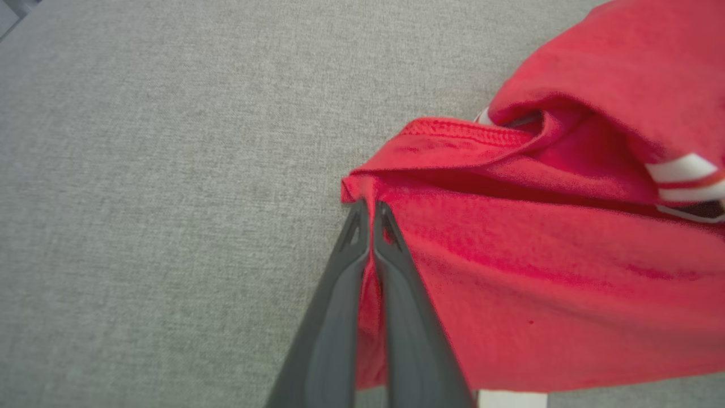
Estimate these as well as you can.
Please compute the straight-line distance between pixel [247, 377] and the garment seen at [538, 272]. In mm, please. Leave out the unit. 114
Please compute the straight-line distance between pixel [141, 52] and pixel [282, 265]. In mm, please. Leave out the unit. 149
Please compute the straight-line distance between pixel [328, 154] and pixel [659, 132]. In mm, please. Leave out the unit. 118
